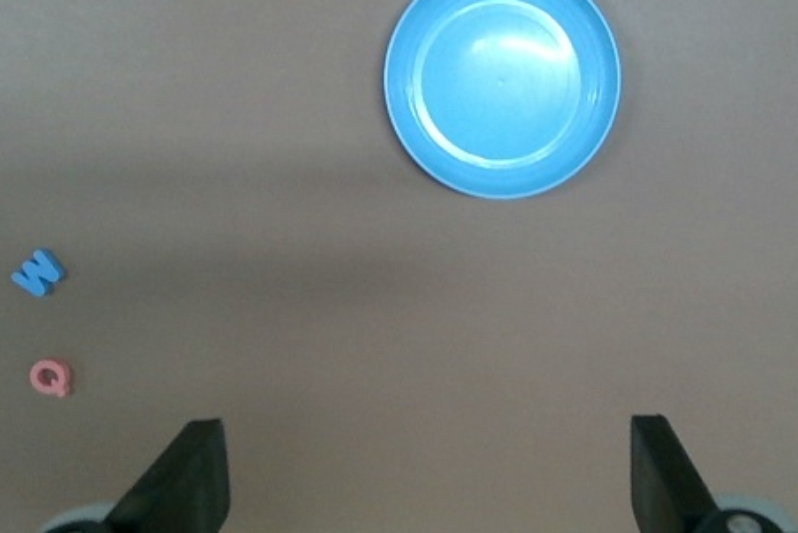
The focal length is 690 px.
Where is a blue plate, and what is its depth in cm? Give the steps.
Position in the image: (501, 59)
Edge pixels: (384, 79), (620, 79)
Apparent size = 620 - 384 = 236 px
Real size ≈ 19.9 cm
Distance from the camera = focal length · real size / apparent size = 690 · 19.9 / 236 = 58.2 cm
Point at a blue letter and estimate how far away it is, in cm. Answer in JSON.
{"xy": [41, 271], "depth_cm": 60.8}
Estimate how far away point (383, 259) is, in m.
0.62
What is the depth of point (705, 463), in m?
0.65
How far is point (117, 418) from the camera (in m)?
0.64
